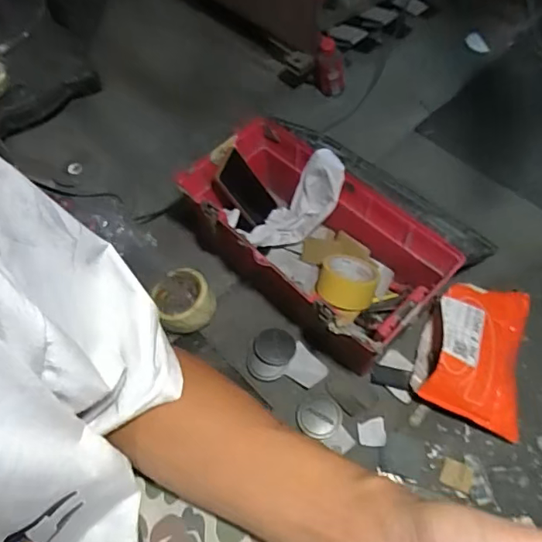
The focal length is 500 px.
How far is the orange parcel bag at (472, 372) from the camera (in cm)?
78.3
